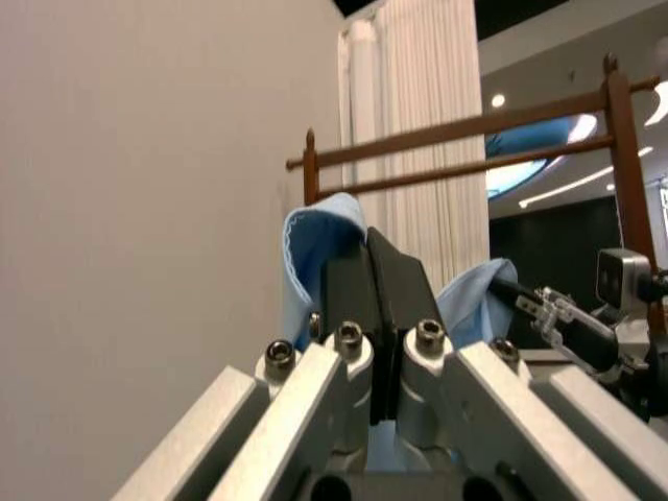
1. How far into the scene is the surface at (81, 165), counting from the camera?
21.4 in
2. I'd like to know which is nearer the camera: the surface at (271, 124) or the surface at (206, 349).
The surface at (206, 349)
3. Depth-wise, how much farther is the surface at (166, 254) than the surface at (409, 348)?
22.1 in
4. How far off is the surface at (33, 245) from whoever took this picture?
18.6 in
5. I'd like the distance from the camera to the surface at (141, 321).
23.6 in
